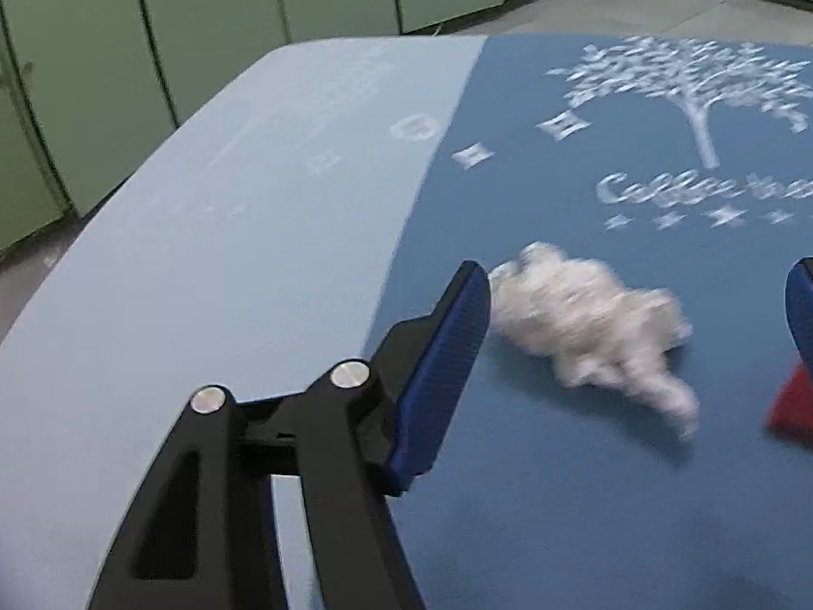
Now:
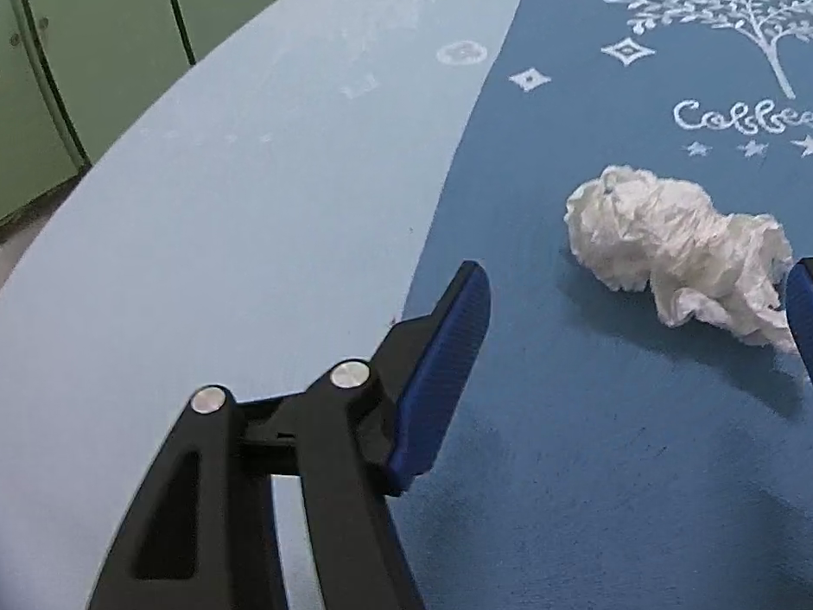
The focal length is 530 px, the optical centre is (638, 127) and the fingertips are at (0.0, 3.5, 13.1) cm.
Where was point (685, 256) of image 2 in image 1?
[580, 329]
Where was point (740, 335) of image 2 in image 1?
[630, 396]
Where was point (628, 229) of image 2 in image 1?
[533, 306]
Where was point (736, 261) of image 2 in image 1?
[625, 333]
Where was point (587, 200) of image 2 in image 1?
[503, 278]
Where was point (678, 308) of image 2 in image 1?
[578, 372]
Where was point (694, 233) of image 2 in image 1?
[588, 310]
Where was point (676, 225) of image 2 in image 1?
[572, 303]
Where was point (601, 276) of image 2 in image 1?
[517, 344]
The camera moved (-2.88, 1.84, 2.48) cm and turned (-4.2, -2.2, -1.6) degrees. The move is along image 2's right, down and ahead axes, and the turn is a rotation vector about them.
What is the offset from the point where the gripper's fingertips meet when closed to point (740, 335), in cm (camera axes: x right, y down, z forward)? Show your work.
Match in image 1: (630, 396)
Lens distortion: too large to triangulate
Estimated depth: about 14.4 cm
Right of the camera: about 3.0 cm
Down from the camera: about 6.1 cm
Offset = (right, down, depth) - fingertips = (3.0, 6.1, 14.4) - (0.0, 3.5, 13.1) = (3.0, 2.6, 1.3) cm
Would the fingertips close on that exact spot? no
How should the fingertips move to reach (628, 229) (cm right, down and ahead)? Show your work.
Match in image 1: (533, 306)
Lens distortion: too large to triangulate
Estimated depth: about 15.2 cm
Right of the camera = (x - centre x) * depth / focal length = (628 - 638) * 15.2 / 530 = -0.3 cm
Down from the camera = (y - centre y) * depth / focal length = (229 - 127) * 15.2 / 530 = 2.9 cm
Offset = (right, down, depth) - fingertips = (-0.3, 2.9, 15.2) - (0.0, 3.5, 13.1) = (-0.3, -0.6, 2.1) cm
Would the fingertips close on that exact spot? no
